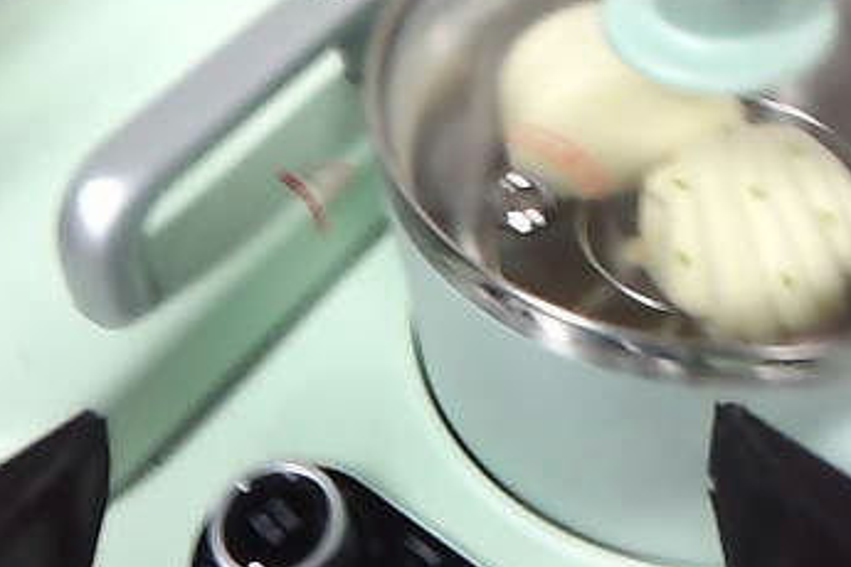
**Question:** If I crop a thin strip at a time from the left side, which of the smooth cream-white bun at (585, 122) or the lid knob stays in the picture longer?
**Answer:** The lid knob.

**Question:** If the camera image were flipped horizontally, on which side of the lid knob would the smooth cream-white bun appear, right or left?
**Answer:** Right.

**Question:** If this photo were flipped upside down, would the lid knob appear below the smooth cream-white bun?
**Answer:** Yes.

